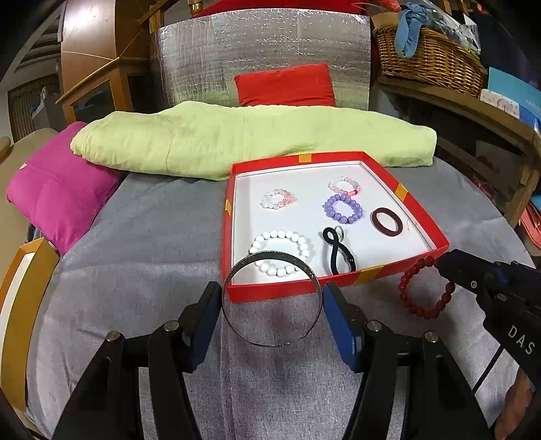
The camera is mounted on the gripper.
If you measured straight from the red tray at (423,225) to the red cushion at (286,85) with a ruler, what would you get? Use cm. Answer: 77.5 cm
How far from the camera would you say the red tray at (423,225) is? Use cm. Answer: 23.3 cm
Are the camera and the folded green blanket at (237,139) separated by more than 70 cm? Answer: No
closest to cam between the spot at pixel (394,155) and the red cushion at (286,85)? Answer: The spot at pixel (394,155)
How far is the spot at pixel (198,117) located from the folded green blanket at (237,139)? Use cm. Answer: 18.6 cm
